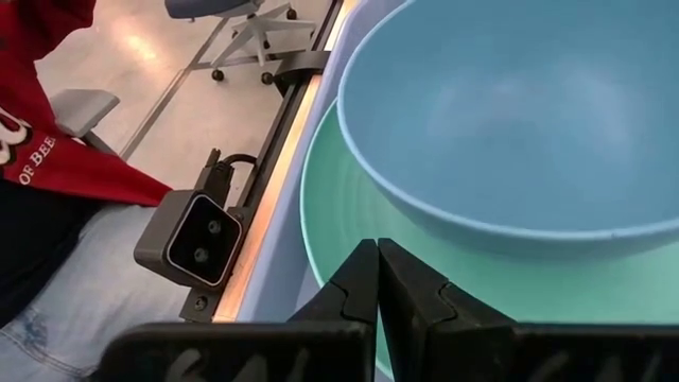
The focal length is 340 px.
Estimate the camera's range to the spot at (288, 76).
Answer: From where the picture was taken, the spot at (288, 76) is about 32.4 centimeters away.
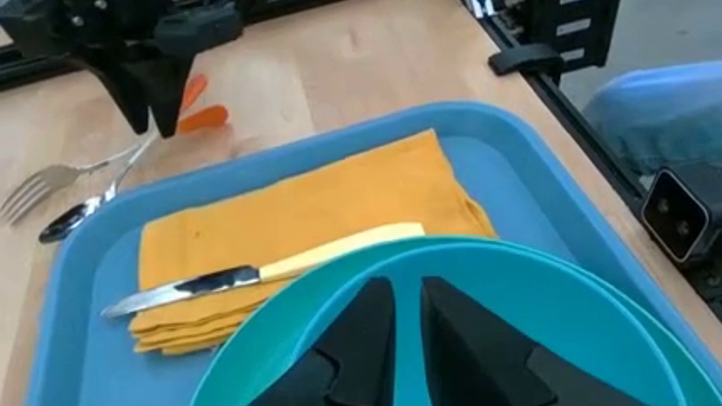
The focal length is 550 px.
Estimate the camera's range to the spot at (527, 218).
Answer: From where the picture was taken, the spot at (527, 218) is about 35.8 centimeters away.
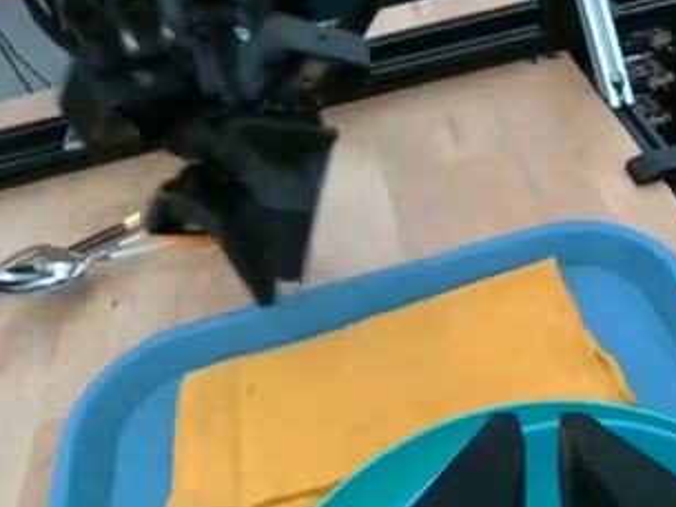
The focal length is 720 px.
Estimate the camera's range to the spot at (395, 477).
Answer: From where the picture was taken, the spot at (395, 477) is about 30.4 centimeters away.
